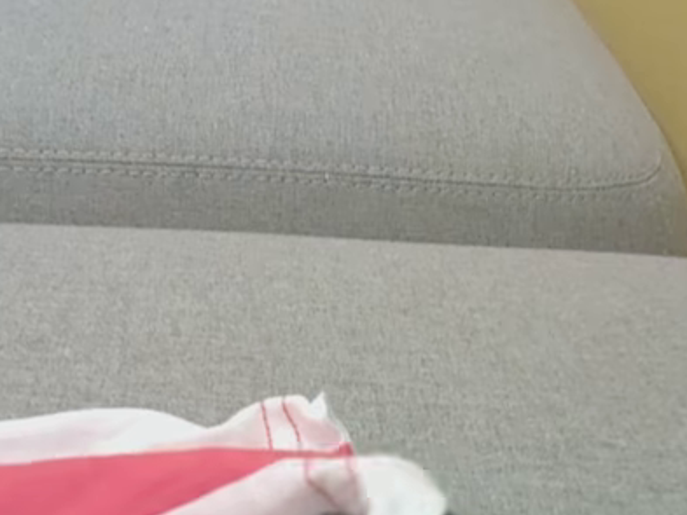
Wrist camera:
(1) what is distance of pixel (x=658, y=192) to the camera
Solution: 18.1 inches
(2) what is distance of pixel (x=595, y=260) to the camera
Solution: 12.0 inches
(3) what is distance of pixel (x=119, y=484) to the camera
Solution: 5.6 inches
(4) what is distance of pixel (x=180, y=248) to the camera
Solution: 11.1 inches
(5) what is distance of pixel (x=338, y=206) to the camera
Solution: 16.8 inches
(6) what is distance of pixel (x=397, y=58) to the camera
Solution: 19.5 inches
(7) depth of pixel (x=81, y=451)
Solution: 6.2 inches
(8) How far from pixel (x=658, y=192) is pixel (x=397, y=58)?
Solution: 6.1 inches
